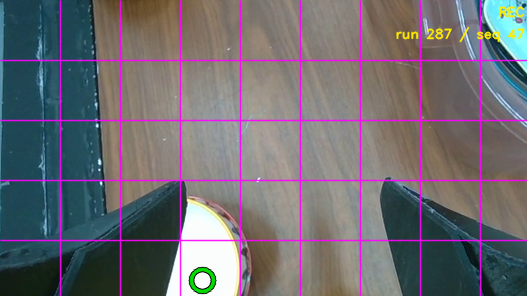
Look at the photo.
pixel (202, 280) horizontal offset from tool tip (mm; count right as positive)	-59
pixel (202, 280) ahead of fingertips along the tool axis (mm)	6
